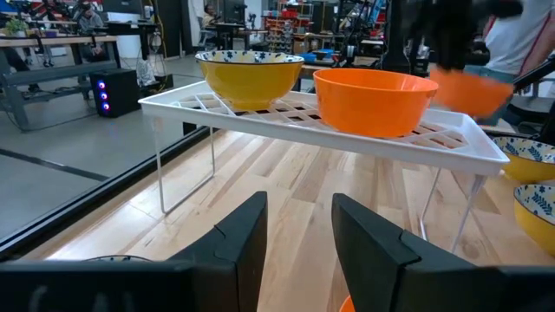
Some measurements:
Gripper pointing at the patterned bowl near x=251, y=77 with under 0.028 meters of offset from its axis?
Nope
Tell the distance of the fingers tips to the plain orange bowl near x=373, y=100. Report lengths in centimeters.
15.7 centimeters
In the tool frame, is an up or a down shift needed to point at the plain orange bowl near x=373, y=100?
Up
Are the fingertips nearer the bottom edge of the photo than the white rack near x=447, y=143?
Yep
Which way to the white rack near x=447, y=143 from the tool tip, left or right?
Right
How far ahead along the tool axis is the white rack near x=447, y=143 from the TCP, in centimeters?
15.5 centimeters
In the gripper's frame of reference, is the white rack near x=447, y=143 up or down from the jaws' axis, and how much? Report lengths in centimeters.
2.0 centimeters down
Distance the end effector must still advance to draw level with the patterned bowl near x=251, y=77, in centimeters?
19.2 centimeters
